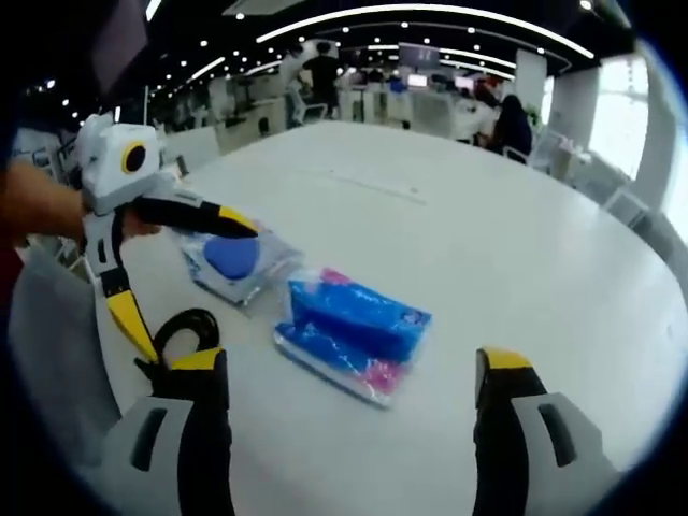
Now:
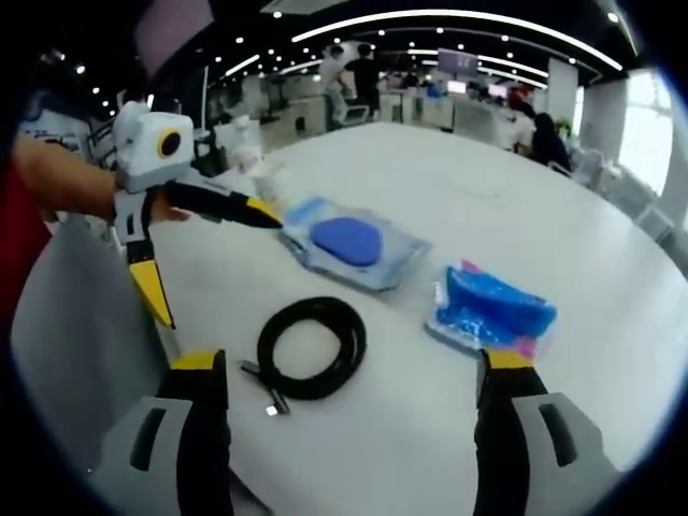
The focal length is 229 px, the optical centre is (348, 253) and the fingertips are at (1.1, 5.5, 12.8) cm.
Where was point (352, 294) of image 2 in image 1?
[221, 306]
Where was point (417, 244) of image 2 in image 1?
[285, 255]
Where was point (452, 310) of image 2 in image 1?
[296, 326]
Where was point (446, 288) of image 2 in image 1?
[291, 303]
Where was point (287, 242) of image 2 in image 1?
[188, 257]
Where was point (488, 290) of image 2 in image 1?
[339, 307]
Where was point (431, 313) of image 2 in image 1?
[274, 329]
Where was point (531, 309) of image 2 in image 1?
[383, 331]
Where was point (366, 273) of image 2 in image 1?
[234, 286]
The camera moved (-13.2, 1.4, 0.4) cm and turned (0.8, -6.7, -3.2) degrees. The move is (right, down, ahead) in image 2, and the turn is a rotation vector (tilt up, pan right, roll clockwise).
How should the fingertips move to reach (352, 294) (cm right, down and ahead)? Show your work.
In image 1: (221, 306)
Lens distortion: too large to triangulate
Depth by eye ≈ 25.3 cm
Right of the camera = (x − centre x) × depth / focal length = (352 − 348) × 25.3 / 229 = 0.4 cm
Down from the camera = (y − centre y) × depth / focal length = (294 − 253) × 25.3 / 229 = 4.5 cm
Offset = (right, down, depth) − fingertips = (0.4, 4.5, 25.3) − (1.1, 5.5, 12.8) = (-0.7, -1.0, 12.5) cm
Between the fingers? no
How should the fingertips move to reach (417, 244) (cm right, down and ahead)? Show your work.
In image 1: (285, 255)
Lens distortion: small
Corrected for the turn = (285, 255) rotated by (-0.8, 6.7, 3.2) degrees = (313, 255)
Parallax in x = 313 − 417 = -104 px
Pixels from centre = 313 − 348 = -35 px
Depth = (focal length × move right − pixels from centre × move ahead) / parallax = (229 × (-13.2) − (-35) × 0.4) / (-104) = (-3022.8 − (-14)) / (-104) = -3008.8 / (-104) = 28.9 cm
Right of the camera ≈ 9.0 cm
Down from the camera ≈ -1.2 cm
Offset = (right, down, depth) − fingertips = (9.0, -1.2, 28.9) − (1.1, 5.5, 12.8) = (7.9, -6.7, 16.1) cm
Between the fingers? no
